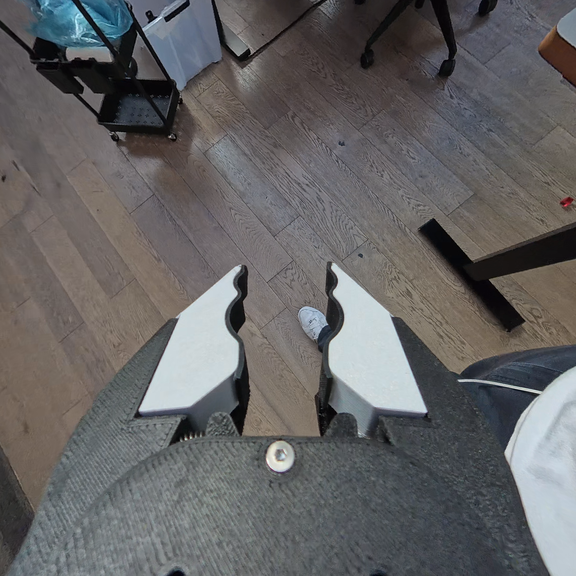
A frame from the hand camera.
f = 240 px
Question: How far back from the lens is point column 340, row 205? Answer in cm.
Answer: 116.3 cm

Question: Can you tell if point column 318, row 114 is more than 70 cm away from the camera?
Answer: Yes

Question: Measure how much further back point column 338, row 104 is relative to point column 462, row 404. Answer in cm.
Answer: 117.1 cm

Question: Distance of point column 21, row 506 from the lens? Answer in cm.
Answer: 112.2 cm

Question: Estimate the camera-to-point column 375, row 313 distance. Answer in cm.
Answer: 9.5 cm

